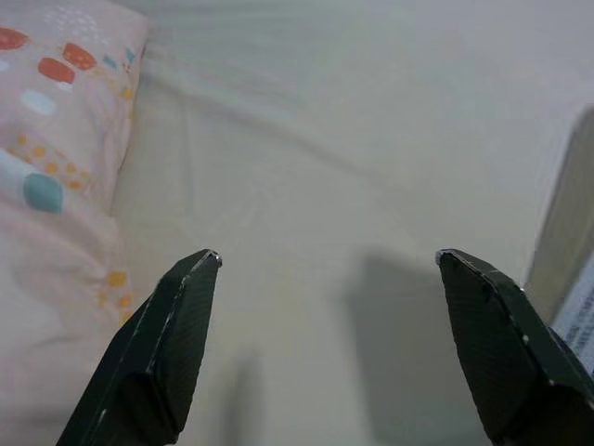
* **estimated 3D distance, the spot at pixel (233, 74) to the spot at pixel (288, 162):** 7 in
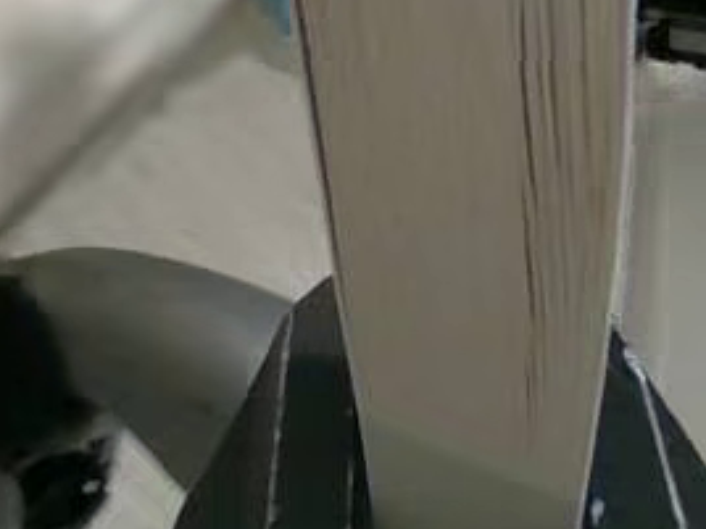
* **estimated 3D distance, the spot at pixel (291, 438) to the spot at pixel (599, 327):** 1 in
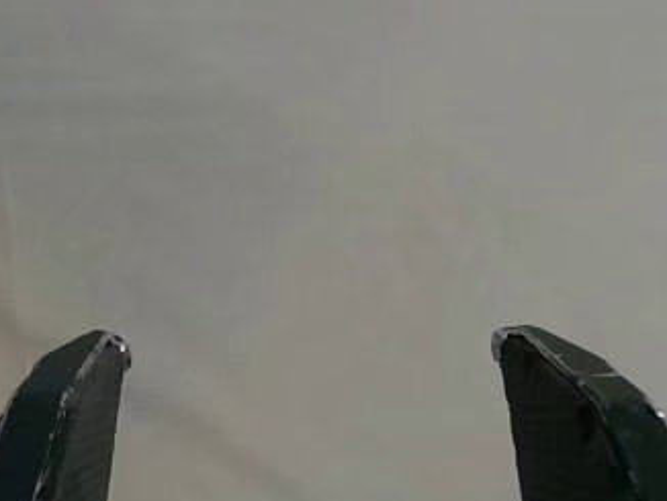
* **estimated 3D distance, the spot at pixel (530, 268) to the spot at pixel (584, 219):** 2 in
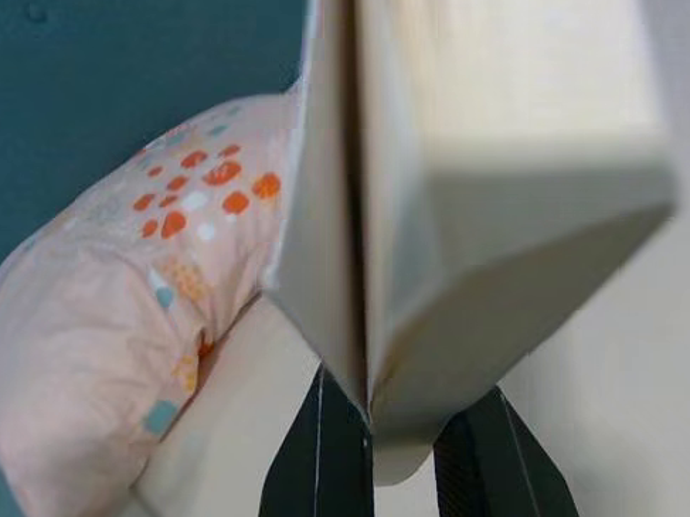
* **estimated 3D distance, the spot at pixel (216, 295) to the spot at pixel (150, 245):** 4 in
